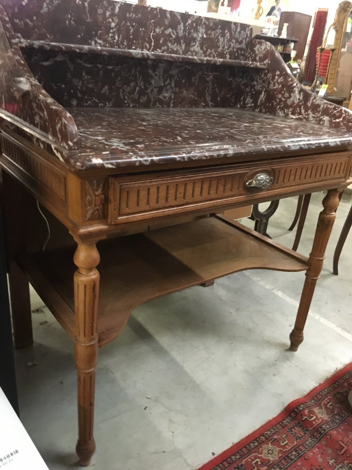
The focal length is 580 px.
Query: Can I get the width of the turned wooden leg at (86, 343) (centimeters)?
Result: roughly 5.2cm
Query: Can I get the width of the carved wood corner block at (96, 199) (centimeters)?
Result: roughly 4.8cm
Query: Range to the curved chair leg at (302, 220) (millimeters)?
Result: roughly 2624mm
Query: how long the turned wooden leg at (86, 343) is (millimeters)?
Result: roughly 554mm
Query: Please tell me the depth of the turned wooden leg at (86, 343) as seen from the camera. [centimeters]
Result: roughly 144.5cm
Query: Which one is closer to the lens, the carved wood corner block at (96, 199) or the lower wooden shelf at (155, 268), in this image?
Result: the carved wood corner block
